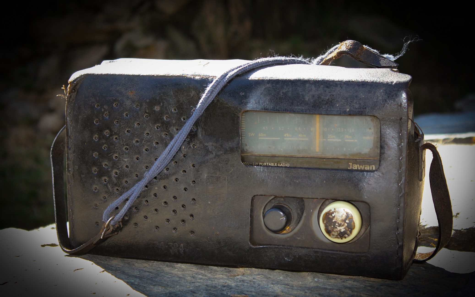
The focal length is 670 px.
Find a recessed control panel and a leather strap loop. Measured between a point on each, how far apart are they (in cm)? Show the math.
Recessed control panel: pixel (310, 223), depth ≈ 45.2 cm
Leather strap loop: pixel (62, 202), depth ≈ 49.8 cm
Difference across the image ≈ 18.0 cm
Depth difference = 49.8 - 45.2 = 4.6 cm
Straight-line distance = sqrt(difference across the image^2 + depth difference^2) = sqrt(18.0^2 + 4.6^2) = 18.6 cm
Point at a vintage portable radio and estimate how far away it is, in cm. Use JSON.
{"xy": [245, 166], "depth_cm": 45.3}
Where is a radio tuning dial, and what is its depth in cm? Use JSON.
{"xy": [277, 219], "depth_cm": 44.8}
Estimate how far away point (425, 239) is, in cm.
53.5
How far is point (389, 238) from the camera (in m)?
0.44
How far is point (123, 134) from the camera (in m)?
0.47
